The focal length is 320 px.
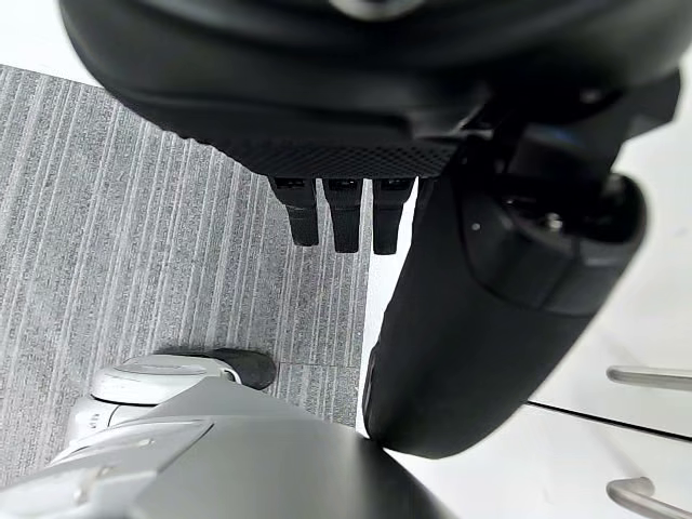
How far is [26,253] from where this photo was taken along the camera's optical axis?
1.537ft

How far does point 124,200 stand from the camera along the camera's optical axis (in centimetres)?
52.1

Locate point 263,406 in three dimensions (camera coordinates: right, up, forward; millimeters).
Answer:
(-33, -44, 107)

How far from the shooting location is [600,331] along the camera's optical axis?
20.4cm

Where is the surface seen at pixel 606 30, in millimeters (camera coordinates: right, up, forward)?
(28, 28, 37)

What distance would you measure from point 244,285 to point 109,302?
19.7 centimetres

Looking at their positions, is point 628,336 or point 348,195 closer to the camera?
point 348,195

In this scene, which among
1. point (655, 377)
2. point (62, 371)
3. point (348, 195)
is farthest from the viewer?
point (62, 371)

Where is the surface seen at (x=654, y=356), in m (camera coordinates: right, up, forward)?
(0.158, -0.044, 0.174)

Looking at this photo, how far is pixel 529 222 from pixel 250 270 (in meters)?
0.57

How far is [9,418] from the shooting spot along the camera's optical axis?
434 millimetres

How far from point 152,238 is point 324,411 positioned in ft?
1.35

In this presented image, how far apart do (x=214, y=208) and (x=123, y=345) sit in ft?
0.85

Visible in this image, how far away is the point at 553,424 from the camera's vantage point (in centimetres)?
22.7

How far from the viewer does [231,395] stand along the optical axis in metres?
0.12

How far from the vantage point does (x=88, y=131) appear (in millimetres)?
516

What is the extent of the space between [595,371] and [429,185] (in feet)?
0.61

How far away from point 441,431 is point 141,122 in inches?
26.72

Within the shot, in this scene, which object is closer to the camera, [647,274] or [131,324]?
[647,274]

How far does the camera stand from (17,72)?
49.0 cm

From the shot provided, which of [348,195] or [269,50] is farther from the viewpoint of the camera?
[348,195]

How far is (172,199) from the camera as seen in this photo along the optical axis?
0.54m

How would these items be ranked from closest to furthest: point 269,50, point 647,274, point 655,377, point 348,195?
point 269,50 < point 348,195 < point 655,377 < point 647,274
